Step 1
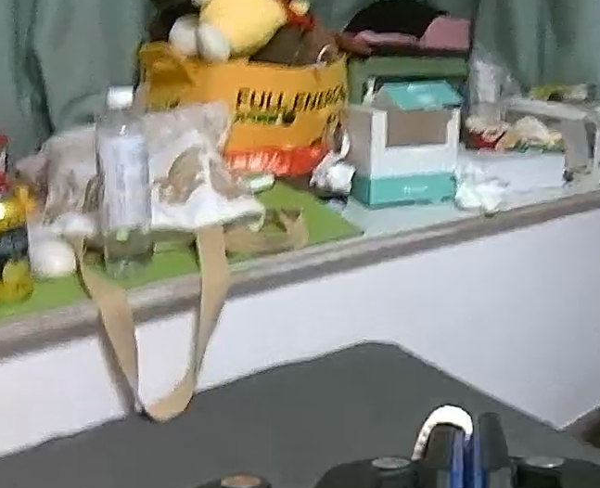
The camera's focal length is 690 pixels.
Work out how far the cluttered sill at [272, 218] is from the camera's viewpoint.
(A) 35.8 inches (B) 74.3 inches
(A)
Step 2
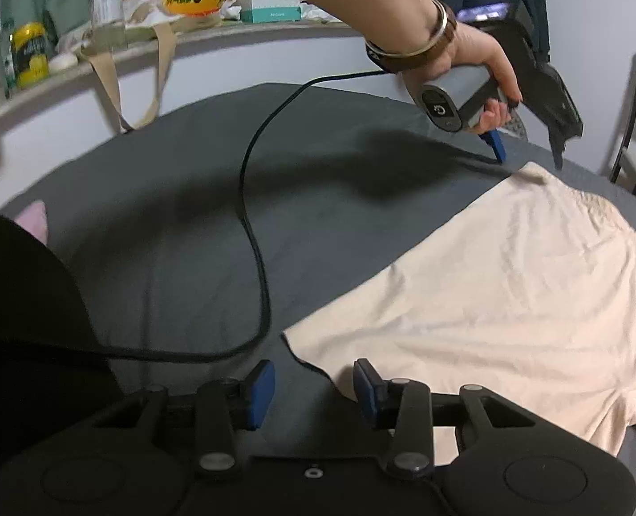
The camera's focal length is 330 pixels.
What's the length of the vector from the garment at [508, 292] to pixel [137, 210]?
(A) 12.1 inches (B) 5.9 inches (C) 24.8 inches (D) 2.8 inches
(A)
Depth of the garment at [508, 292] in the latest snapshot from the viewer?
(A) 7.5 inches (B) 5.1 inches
(A)
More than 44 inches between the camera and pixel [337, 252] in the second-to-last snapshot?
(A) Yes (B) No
(B)
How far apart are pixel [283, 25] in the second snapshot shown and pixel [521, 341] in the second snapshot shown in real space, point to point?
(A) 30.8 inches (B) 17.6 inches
(A)
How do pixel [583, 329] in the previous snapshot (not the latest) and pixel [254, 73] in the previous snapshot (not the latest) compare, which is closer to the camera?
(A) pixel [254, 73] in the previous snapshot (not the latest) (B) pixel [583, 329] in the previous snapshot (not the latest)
(A)
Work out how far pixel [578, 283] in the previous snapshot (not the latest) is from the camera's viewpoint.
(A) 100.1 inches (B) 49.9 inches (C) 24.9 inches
(B)
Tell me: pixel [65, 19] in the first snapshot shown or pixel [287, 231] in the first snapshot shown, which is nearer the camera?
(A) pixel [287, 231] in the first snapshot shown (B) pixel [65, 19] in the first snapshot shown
(A)
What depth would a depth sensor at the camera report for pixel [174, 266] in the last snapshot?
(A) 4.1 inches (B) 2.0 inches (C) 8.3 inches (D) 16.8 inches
(C)
